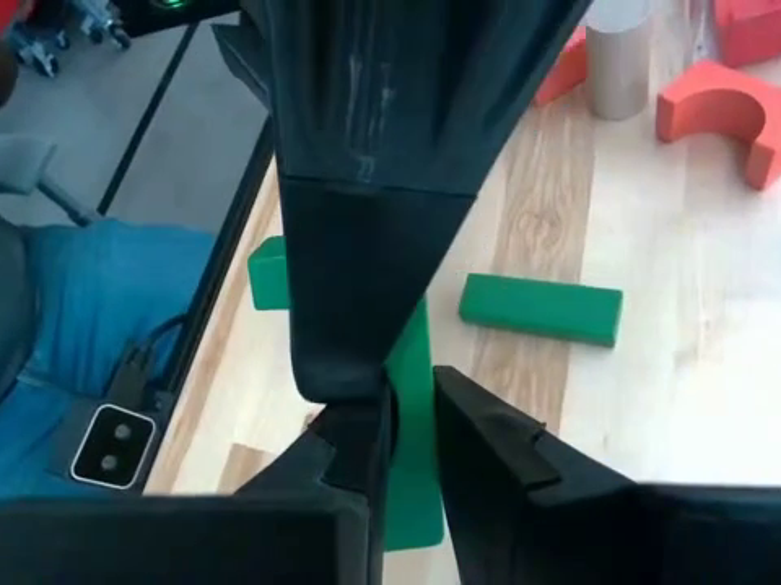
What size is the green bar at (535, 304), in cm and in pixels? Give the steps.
Real size ~ 7.3 cm
Edge pixels: (465, 293), (619, 319)
Size in the image = sqrt((619 - 465)**2 + (319 - 293)**2) = 156 px
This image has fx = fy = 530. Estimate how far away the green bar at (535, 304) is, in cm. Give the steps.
Distance = focal length * real size / size in the image = 530 * 7.3 / 156 = 24.8 cm
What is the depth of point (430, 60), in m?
0.064
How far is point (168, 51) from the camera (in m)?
2.141
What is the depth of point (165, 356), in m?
0.351
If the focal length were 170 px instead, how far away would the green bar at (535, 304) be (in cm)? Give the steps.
Distance = focal length * real size / size in the image = 170 * 7.3 / 156 = 8.0 cm
